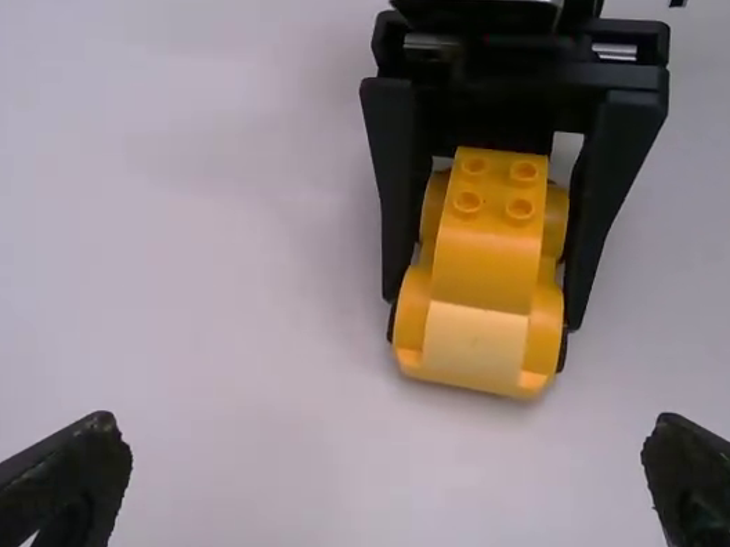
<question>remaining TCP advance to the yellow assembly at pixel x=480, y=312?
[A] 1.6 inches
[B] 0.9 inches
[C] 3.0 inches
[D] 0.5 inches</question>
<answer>[C]</answer>
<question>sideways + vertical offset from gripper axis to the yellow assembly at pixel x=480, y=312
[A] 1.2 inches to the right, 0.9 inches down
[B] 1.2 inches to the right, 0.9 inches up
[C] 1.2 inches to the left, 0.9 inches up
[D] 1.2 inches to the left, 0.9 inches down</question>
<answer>[A]</answer>
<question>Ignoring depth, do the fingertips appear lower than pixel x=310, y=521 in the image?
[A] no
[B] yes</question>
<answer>[A]</answer>
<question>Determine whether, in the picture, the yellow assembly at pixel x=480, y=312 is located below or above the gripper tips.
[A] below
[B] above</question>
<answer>[B]</answer>
